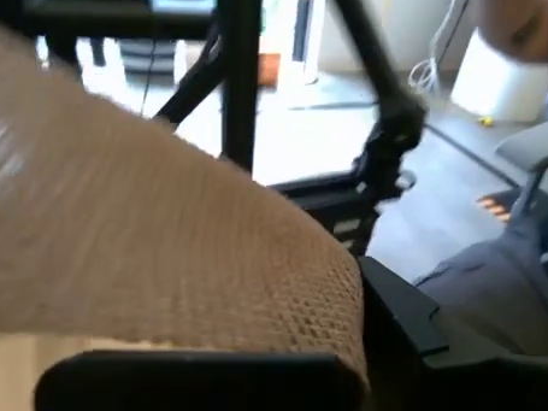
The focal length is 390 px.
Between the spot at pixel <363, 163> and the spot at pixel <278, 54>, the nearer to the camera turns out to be the spot at pixel <363, 163>.
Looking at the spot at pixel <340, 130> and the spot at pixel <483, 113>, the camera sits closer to the spot at pixel <340, 130>.
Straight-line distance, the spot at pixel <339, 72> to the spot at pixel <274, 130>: 1.3 m.
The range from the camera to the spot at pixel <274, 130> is 2.4 m.
